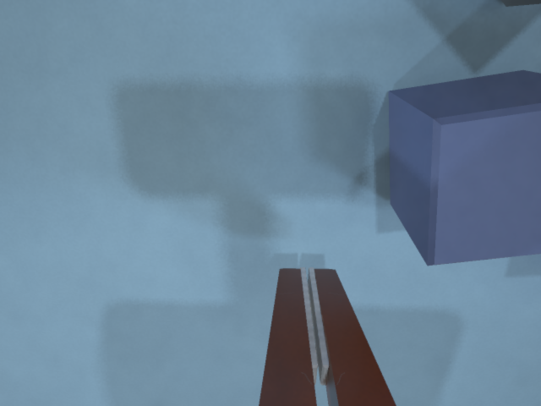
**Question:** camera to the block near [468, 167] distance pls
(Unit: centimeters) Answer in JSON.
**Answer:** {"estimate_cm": 6.2}

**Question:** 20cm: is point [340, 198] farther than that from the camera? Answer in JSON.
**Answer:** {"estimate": false}

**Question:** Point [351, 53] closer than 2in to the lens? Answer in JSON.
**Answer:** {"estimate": false}

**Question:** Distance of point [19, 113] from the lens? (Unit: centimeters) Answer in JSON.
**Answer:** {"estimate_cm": 9.2}

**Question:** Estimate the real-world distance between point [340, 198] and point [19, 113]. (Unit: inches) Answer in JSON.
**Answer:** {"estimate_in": 3.4}

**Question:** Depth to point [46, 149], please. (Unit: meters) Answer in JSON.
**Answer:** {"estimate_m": 0.096}

